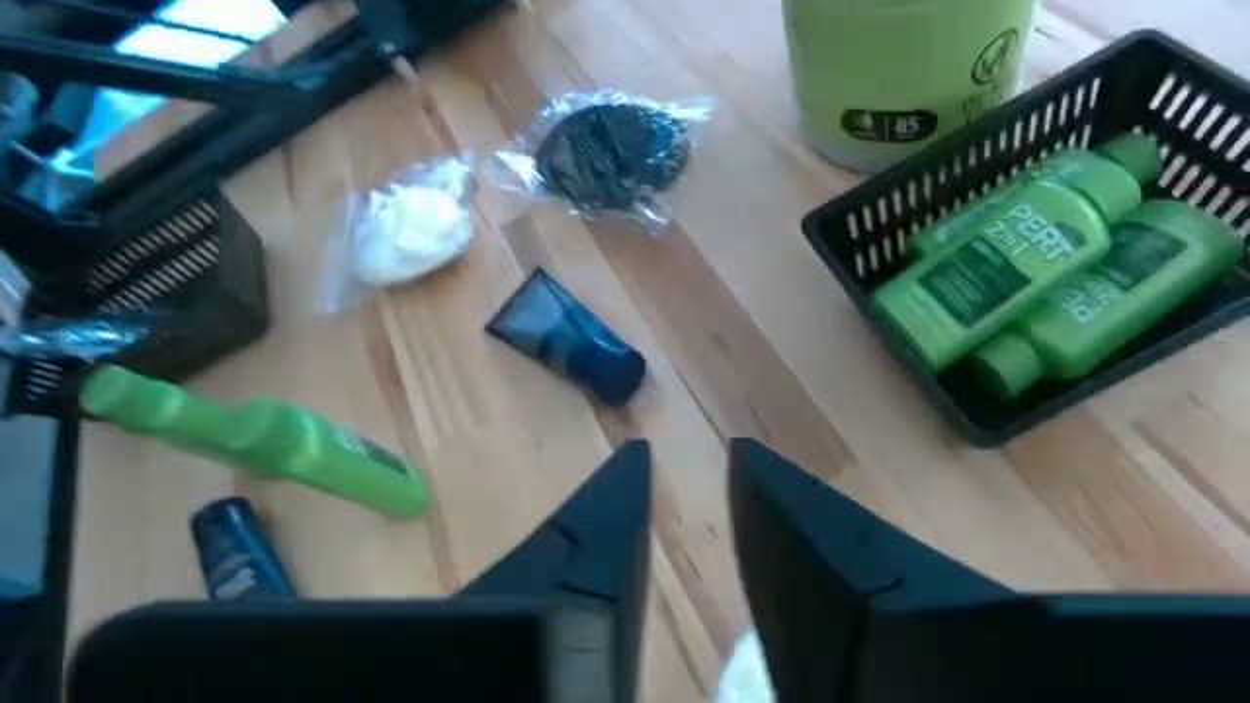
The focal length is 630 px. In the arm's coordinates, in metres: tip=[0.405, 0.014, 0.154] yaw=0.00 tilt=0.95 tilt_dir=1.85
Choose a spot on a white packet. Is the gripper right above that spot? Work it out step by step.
White packet: at (405, 225)
Where the gripper would land: (819, 600)
Offset right in the picture ~ -0.201 m
Offset up in the picture ~ 0.211 m
Picture right, in the arm's axes = (cos(yaw), sin(yaw)) = (cos(0.00), sin(0.00)) = (1.000, 0.000)
Picture up, in the arm's axes = (-sin(yaw), cos(yaw)) = (0.000, 1.000)
Move = offset right * picture right + offset up * picture up = -0.201 * (1.000, 0.000) + 0.211 * (0.000, 1.000) = (-0.201, 0.211) m
Target = tip + move = (0.405, 0.014) + (-0.201, 0.211) = (0.204, 0.225) m
Distance to move = sqrt((-0.201)**2 + 0.211**2) = 0.291 m
Lined up (within 0.02 m)? 0.291 >= 0.02, so no
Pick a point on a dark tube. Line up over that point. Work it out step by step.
Dark tube: at (543, 323)
Where the gripper would land: (819, 600)
Offset right in the picture ~ -0.114 m
Offset up in the picture ~ 0.135 m
Picture right, in the arm's axes = (cos(yaw), sin(yaw)) = (cos(0.00), sin(0.00)) = (1.000, 0.000)
Picture up, in the arm's axes = (-sin(yaw), cos(yaw)) = (0.000, 1.000)
Move = offset right * picture right + offset up * picture up = -0.114 * (1.000, 0.000) + 0.135 * (0.000, 1.000) = (-0.114, 0.135) m
Target = tip + move = (0.405, 0.014) + (-0.114, 0.135) = (0.291, 0.149) m
Distance to move = sqrt((-0.114)**2 + 0.135**2) = 0.177 m
Lined up to begin with (within 0.02 m)? 0.177 >= 0.02, so no
